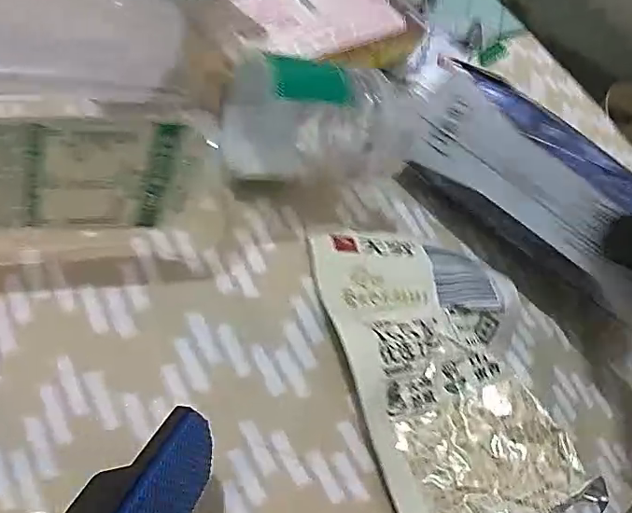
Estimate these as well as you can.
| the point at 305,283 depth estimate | 19cm |
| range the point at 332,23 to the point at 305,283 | 12cm |
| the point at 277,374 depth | 17cm |
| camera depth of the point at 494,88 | 21cm |
